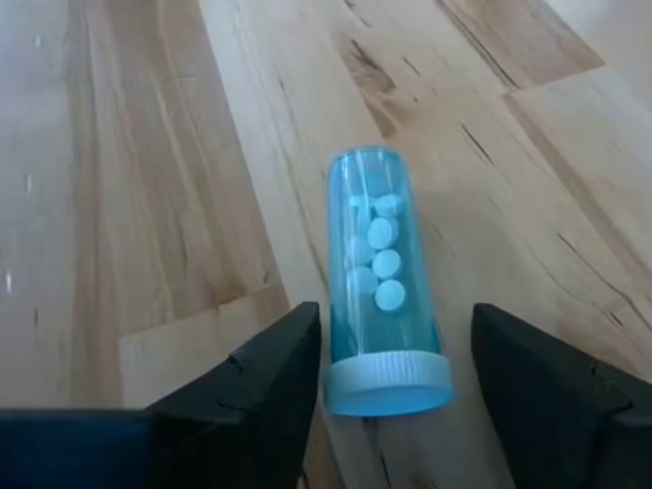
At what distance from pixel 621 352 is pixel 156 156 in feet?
0.476

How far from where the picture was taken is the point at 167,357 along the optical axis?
114mm

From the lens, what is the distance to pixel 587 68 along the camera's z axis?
0.149 meters

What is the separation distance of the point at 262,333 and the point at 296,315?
0.012m

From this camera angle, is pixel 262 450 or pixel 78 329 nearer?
pixel 262 450

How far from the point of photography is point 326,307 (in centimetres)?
11.6

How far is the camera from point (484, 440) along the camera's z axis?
0.315 feet

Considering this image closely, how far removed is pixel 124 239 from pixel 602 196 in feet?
0.461

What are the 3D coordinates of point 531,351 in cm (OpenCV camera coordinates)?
(3.7, 1.9, 7.6)

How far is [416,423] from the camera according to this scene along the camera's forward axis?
0.099m

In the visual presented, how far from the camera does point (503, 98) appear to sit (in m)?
0.146

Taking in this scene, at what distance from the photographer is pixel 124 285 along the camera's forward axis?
0.409 feet

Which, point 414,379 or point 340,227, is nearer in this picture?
point 414,379

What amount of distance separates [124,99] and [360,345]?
12.8 cm

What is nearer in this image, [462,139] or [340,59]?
[462,139]

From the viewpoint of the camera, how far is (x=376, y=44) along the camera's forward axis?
0.539 ft

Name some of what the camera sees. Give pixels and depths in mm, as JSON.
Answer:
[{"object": "blue medicine bottle", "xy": [383, 302], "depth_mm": 93}]

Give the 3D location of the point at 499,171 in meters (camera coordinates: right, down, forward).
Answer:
(0.053, -0.022, 0.131)
